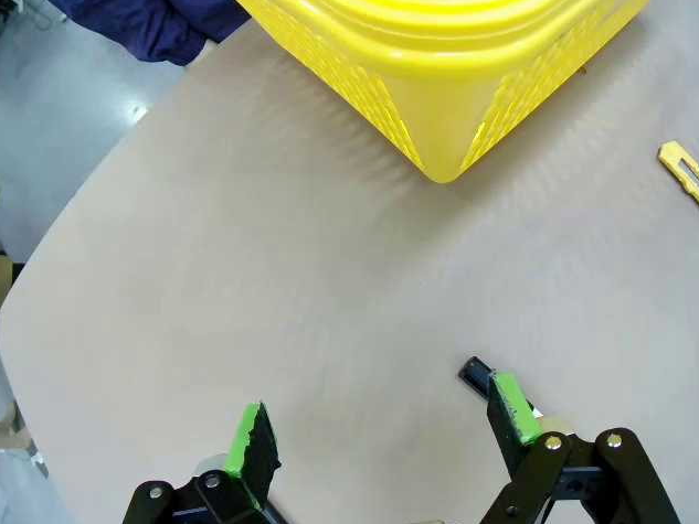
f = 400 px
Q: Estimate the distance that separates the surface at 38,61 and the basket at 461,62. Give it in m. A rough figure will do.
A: Approx. 2.90 metres.
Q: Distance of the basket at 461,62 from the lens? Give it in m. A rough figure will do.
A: Approx. 0.07 metres.
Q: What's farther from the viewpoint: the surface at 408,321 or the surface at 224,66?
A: The surface at 224,66.
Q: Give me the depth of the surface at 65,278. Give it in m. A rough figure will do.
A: Approx. 0.31 metres.
